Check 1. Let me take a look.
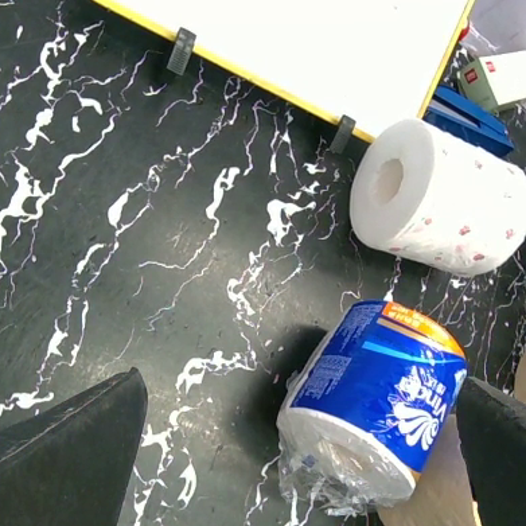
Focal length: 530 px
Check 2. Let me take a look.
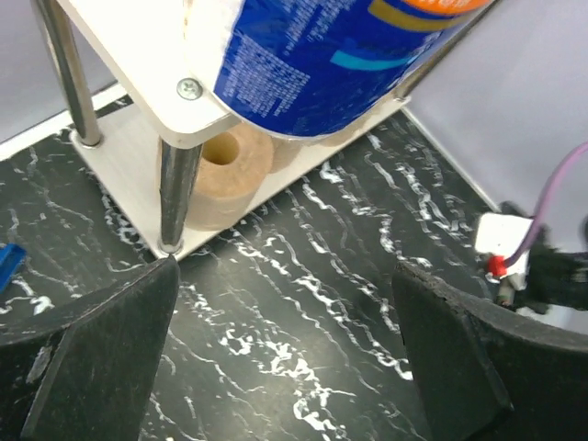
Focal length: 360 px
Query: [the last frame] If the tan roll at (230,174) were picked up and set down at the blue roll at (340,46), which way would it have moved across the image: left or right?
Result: right
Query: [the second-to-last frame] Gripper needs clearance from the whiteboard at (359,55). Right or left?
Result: left
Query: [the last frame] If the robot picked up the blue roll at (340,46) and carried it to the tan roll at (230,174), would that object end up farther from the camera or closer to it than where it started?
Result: farther
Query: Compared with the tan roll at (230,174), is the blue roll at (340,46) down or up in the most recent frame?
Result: up
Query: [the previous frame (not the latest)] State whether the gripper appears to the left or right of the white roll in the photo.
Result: left
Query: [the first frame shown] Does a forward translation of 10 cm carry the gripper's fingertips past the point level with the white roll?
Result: no
